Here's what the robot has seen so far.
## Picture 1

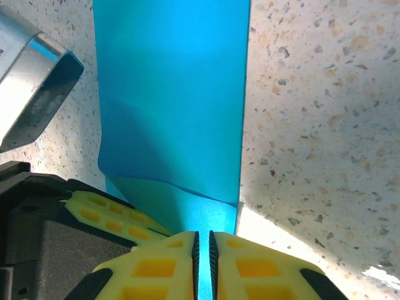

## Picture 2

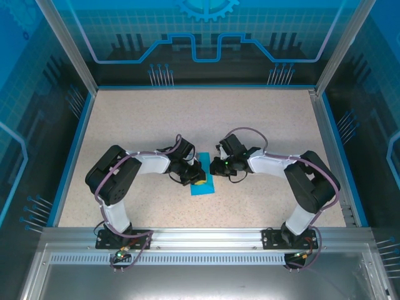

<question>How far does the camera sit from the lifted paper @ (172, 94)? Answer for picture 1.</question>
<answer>about 0.119 m</answer>
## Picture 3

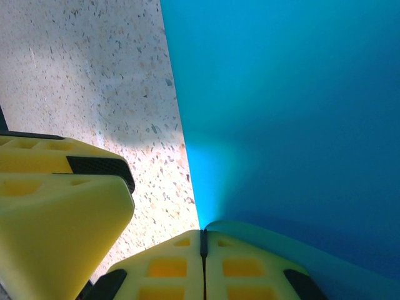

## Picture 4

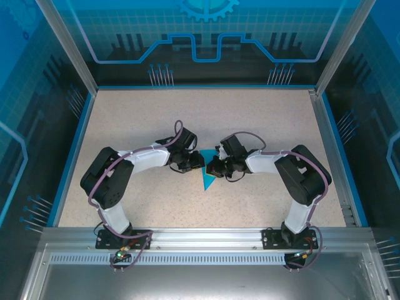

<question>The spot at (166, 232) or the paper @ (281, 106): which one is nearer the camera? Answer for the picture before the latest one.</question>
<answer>the paper @ (281, 106)</answer>
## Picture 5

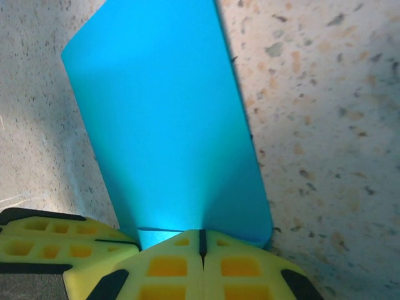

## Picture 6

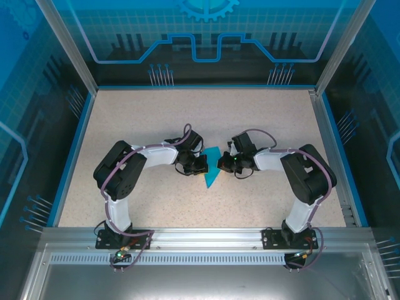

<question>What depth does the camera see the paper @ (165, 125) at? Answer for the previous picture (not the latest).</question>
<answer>about 0.094 m</answer>
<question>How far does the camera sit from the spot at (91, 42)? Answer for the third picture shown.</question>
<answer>about 0.141 m</answer>
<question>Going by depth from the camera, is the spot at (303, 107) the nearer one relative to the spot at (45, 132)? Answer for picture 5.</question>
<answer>yes</answer>
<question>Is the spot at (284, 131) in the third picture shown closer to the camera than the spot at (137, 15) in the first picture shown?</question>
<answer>yes</answer>
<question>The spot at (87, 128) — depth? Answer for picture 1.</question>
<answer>about 0.163 m</answer>
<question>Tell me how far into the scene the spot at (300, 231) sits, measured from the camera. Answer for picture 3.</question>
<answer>about 0.075 m</answer>
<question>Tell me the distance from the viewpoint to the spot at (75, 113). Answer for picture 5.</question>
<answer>about 0.144 m</answer>
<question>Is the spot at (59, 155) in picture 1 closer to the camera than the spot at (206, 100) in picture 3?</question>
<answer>no</answer>
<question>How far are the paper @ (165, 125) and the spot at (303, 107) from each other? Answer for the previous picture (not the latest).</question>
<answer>about 0.051 m</answer>
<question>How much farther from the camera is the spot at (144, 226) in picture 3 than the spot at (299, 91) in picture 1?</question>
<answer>0.073 m</answer>
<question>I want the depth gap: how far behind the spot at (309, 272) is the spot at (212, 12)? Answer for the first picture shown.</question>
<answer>about 0.039 m</answer>
